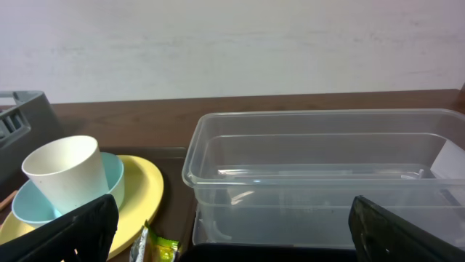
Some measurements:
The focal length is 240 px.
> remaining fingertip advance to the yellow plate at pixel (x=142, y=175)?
Something like 0.218 metres.
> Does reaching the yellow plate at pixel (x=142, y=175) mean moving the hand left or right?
Confirmed: left.
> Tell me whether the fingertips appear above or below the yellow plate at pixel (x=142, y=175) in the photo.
In the photo, the fingertips are below the yellow plate at pixel (x=142, y=175).
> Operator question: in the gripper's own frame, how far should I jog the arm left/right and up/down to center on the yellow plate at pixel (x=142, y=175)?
Shift 0.132 metres left and 0.135 metres down.
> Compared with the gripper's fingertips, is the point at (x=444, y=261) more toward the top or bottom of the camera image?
The point at (x=444, y=261) is nearer the bottom of the camera image than the gripper's fingertips.
